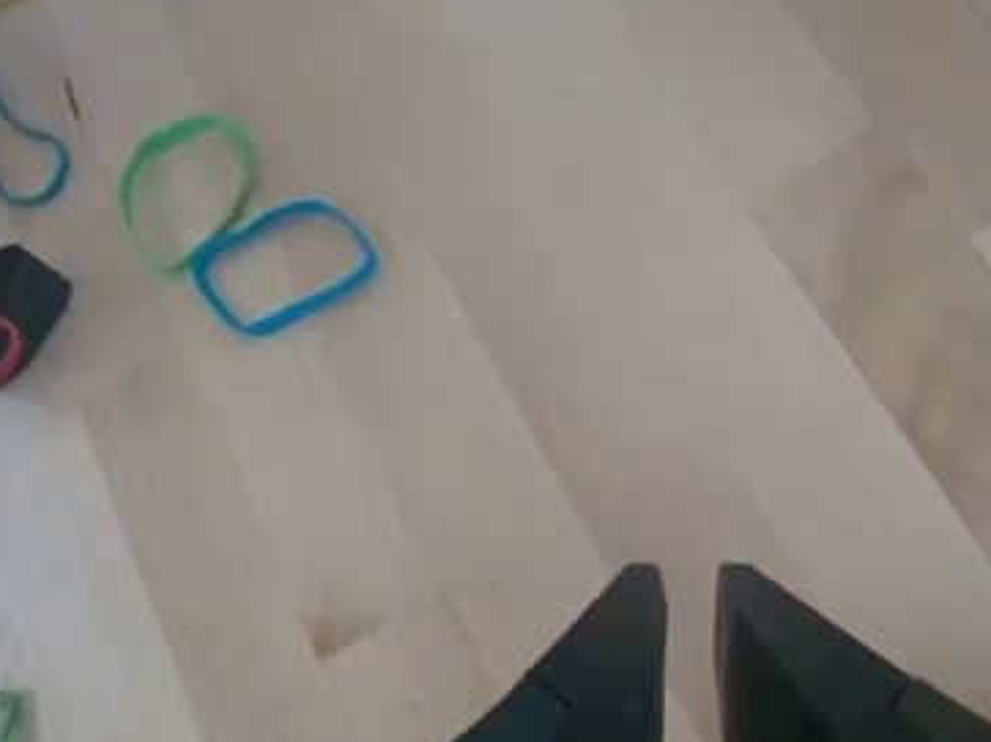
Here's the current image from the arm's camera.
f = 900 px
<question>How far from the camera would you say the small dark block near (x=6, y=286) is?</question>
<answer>Approximately 12.4 inches.</answer>
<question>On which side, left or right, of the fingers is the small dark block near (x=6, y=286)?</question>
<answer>Left.</answer>
